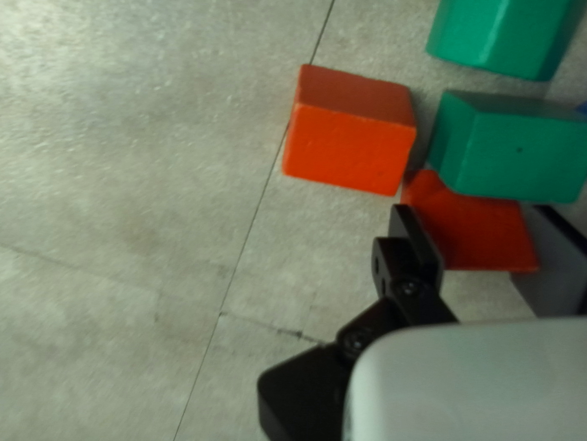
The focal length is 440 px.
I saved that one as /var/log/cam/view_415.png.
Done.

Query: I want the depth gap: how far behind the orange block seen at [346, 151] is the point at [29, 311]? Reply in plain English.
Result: From the camera, the point at [29, 311] is more distant than the orange block seen at [346, 151] by 73 millimeters.
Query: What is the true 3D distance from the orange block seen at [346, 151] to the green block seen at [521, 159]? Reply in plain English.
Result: From the orange block seen at [346, 151] to the green block seen at [521, 159] it is 53 millimeters.
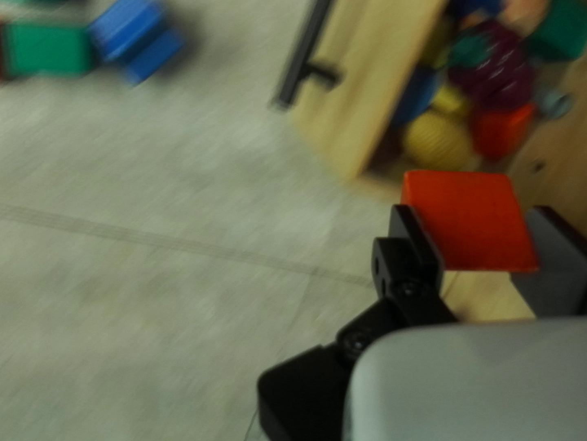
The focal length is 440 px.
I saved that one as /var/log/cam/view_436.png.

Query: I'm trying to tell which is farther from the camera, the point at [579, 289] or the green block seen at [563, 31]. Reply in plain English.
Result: From the camera's viewpoint, the farther of the point at [579, 289] and the green block seen at [563, 31] is the green block seen at [563, 31].
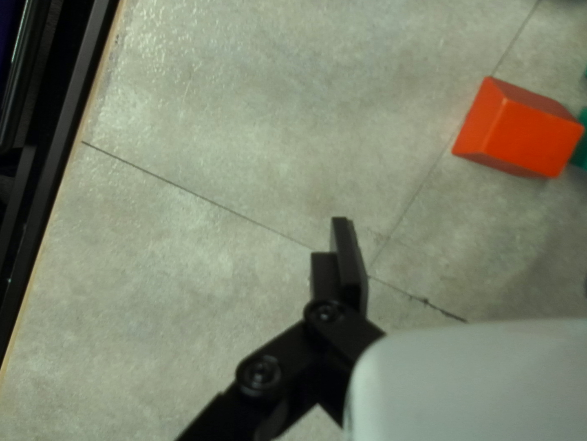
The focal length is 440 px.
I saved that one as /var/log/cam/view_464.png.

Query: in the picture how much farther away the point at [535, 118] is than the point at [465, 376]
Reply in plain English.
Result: Depth-wise, the point at [535, 118] exceeds the point at [465, 376] by 116 millimeters.
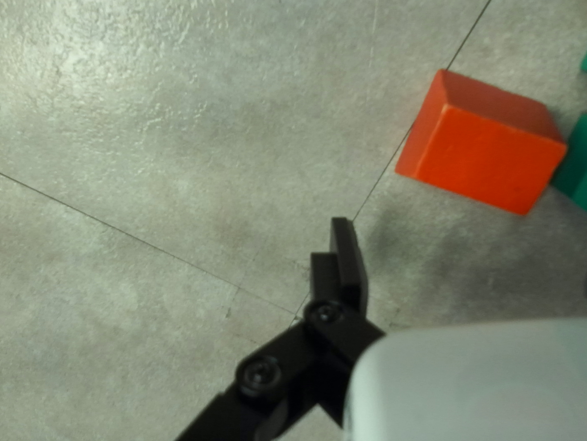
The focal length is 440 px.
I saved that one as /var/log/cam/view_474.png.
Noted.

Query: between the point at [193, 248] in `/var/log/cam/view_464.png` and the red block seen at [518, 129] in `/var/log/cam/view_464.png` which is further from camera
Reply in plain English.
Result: Measured from the camera, the farther of the point at [193, 248] in `/var/log/cam/view_464.png` and the red block seen at [518, 129] in `/var/log/cam/view_464.png` is the point at [193, 248] in `/var/log/cam/view_464.png`.
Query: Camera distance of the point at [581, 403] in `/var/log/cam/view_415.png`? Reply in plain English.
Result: The point at [581, 403] in `/var/log/cam/view_415.png` lies at roughly 66 millimeters from the camera.
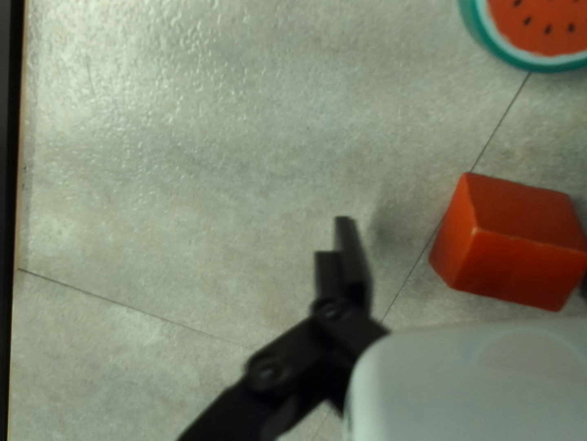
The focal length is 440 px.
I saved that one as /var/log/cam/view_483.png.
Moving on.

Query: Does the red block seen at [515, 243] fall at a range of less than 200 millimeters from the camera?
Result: Yes
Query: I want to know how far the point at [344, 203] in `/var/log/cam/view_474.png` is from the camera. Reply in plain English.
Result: The point at [344, 203] in `/var/log/cam/view_474.png` lies at roughly 177 millimeters from the camera.
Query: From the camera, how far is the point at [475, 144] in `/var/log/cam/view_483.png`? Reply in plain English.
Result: Measured from the camera, the point at [475, 144] in `/var/log/cam/view_483.png` is 157 millimeters away.
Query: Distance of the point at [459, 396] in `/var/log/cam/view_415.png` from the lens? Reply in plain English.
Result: Seen from the camera, the point at [459, 396] in `/var/log/cam/view_415.png` lies at a depth of 69 millimeters.
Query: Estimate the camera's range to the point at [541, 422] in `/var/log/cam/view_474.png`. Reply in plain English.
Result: The distance between the lens and the point at [541, 422] in `/var/log/cam/view_474.png` is 64 millimeters.
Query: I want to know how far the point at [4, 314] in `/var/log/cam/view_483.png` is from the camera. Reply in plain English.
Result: The camera's distance to the point at [4, 314] in `/var/log/cam/view_483.png` comes out to 225 millimeters.
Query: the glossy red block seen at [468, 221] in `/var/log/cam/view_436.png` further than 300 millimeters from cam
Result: No
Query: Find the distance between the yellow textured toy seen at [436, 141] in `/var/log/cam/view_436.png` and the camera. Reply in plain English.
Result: From the lens, the yellow textured toy seen at [436, 141] in `/var/log/cam/view_436.png` is about 319 millimeters away.
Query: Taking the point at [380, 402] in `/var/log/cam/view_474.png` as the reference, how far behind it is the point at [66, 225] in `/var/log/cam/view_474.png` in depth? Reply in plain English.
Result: From the viewpoint, the point at [66, 225] in `/var/log/cam/view_474.png` is farther than the point at [380, 402] in `/var/log/cam/view_474.png` by approximately 127 millimeters.
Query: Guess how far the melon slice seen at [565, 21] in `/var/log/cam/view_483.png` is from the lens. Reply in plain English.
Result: The melon slice seen at [565, 21] in `/var/log/cam/view_483.png` appears at a camera distance of 119 millimeters.
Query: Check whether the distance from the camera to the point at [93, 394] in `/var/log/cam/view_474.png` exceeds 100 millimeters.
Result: Yes
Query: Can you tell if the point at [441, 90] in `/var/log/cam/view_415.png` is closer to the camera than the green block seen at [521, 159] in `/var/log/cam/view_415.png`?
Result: No
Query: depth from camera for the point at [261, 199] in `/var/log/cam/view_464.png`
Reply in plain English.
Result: In camera coordinates, the point at [261, 199] in `/var/log/cam/view_464.png` has a depth of 234 millimeters.
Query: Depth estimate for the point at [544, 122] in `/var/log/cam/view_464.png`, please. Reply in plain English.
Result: Relative to the camera, the point at [544, 122] in `/var/log/cam/view_464.png` sits at a depth of 188 millimeters.
